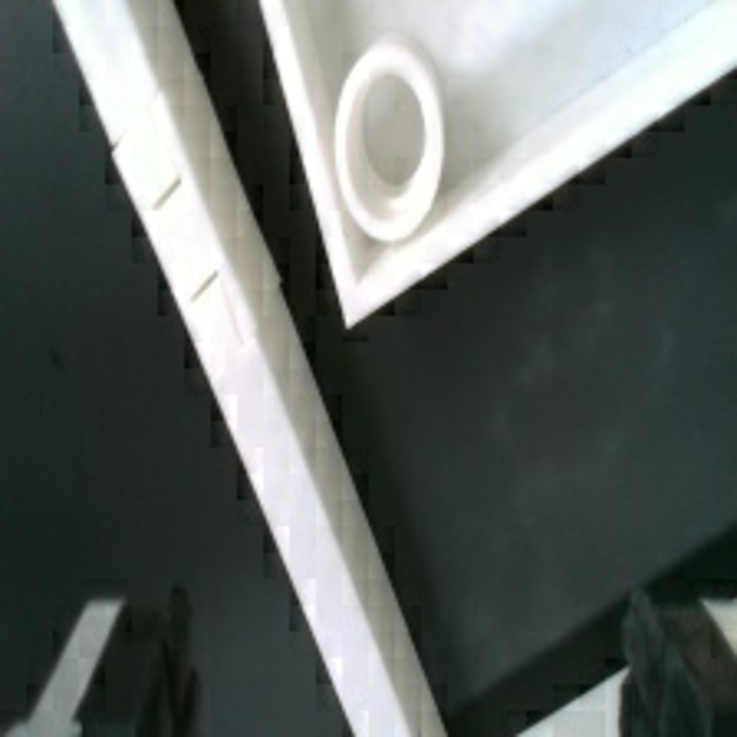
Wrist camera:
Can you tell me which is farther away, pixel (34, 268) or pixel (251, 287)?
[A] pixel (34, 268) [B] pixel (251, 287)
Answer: A
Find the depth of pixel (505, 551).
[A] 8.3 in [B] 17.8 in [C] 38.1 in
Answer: A
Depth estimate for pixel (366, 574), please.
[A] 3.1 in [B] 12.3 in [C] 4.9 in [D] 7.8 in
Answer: D
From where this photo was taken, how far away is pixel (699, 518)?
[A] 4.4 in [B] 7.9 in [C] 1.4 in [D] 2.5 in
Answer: B
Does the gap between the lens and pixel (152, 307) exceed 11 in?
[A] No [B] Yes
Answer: A
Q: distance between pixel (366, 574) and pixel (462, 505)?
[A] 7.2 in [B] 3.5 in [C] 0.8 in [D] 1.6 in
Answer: D
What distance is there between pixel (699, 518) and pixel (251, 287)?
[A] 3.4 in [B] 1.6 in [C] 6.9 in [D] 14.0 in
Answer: C
